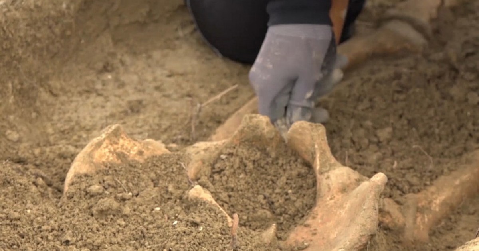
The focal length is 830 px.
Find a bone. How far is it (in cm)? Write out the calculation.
Pixel: (111, 152)
Opposite edges: (71, 165), (162, 143)
Size in the image = sqrt((162 - 71)**2 + (165 - 143)**2) = 94 px
Real size ~ 8.4 cm
Depth = focal length * real size / size in the image = 830 * 8.4 / 94 = 74.2 cm
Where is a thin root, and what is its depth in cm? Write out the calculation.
Pixel: (200, 106)
Opposite edges: (191, 138), (236, 84)
Size in the image = sqrt((236 - 191)**2 + (138 - 84)**2) = 70 px
Real size ~ 8.0 cm
Depth = focal length * real size / size in the image = 830 * 8.0 / 70 = 94.9 cm
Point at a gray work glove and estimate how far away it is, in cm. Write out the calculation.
Pixel: (295, 72)
Opposite edges: (277, 126), (313, 24)
Size in the image = sqrt((313 - 277)**2 + (126 - 24)**2) = 108 px
Real size ~ 10.8 cm
Depth = focal length * real size / size in the image = 830 * 10.8 / 108 = 83.0 cm
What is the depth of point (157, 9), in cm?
104.8
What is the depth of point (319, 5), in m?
0.829
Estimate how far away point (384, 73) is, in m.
0.939
